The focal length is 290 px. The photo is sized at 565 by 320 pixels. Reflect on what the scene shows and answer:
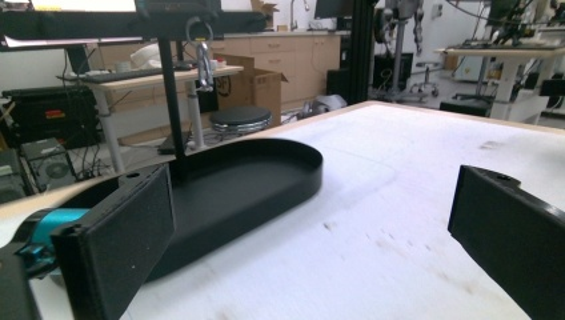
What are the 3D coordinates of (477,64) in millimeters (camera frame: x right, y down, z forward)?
(2449, -1198, 3604)

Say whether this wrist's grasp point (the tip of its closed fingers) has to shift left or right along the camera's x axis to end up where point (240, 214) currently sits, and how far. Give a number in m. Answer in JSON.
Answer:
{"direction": "left", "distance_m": 0.046}

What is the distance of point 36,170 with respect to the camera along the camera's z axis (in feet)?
4.31

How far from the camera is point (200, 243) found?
0.23m

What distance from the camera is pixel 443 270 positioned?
22.1 cm

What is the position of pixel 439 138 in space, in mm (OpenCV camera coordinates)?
(267, -38, 492)

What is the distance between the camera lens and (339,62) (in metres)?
3.52

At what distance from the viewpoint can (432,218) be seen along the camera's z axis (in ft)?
0.93

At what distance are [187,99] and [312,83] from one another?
5.911 ft

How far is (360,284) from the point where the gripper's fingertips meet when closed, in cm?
13.7

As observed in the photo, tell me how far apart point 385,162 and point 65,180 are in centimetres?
156.9

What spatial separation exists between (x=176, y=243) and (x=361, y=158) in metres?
0.29

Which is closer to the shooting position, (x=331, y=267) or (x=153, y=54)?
(x=331, y=267)

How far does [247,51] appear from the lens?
2.72 metres

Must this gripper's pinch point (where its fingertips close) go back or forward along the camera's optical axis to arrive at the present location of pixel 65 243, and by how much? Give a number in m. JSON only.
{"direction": "back", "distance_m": 0.061}

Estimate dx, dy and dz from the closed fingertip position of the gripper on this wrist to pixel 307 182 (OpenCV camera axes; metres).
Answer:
(0.016, 0.016, 0.193)

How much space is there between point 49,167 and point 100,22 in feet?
4.76

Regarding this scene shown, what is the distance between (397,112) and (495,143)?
222mm

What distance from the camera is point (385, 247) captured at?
0.25 meters

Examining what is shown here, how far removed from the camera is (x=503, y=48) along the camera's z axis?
162.8 centimetres

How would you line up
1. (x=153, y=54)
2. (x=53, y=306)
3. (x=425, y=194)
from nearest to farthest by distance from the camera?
(x=53, y=306), (x=425, y=194), (x=153, y=54)

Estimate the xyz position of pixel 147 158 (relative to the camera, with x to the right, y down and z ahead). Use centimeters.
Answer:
(-101.8, -1.6, 216.9)

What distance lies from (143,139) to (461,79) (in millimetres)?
3871

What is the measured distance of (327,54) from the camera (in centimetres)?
335.5

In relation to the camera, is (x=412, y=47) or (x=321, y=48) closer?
(x=321, y=48)

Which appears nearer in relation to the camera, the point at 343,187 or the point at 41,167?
the point at 343,187

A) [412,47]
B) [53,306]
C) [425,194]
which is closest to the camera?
[53,306]
